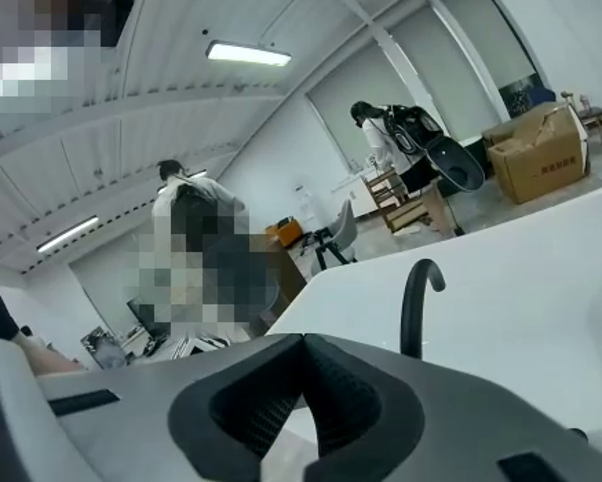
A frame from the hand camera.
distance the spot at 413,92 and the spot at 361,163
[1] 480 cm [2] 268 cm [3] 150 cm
3
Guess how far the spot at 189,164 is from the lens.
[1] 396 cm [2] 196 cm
1
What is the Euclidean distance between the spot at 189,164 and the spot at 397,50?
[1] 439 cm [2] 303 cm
1
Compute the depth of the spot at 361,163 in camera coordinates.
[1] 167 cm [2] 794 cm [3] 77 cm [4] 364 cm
4
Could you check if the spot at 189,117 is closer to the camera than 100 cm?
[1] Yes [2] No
2
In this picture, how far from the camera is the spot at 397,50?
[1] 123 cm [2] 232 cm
2
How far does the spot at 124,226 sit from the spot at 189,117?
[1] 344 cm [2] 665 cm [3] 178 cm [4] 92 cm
1
